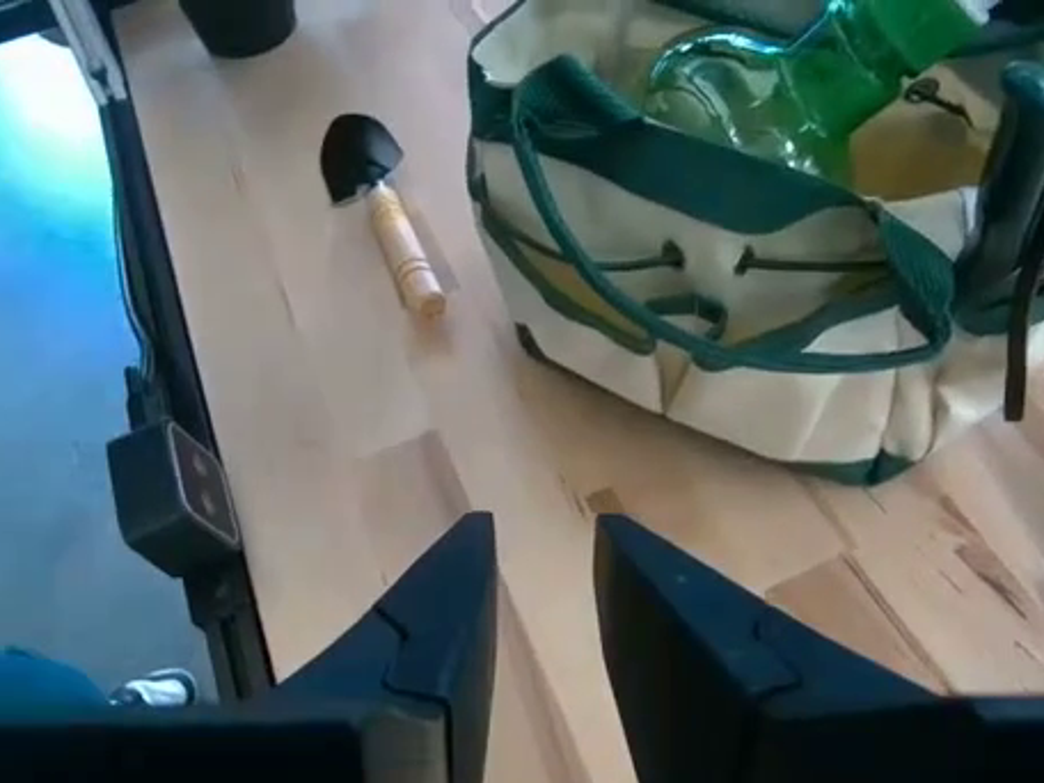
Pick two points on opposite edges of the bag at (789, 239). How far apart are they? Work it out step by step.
Actual size: about 15.5 cm
Endpoints: (472, 199), (1006, 267)
Apparent size = sqrt((1006 - 472)^2 + (267 - 199)^2) = 538 px
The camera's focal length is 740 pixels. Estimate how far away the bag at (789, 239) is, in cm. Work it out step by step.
Distance = focal length * actual size / apparent size = 740 * 15.5 / 538 = 21.3 cm
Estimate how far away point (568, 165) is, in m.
0.216
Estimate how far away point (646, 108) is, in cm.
22.6
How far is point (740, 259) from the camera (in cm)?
20.8
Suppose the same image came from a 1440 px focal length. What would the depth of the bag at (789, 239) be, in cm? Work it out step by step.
Distance = focal length * actual size / apparent size = 1440 * 15.5 / 538 = 41.5 cm
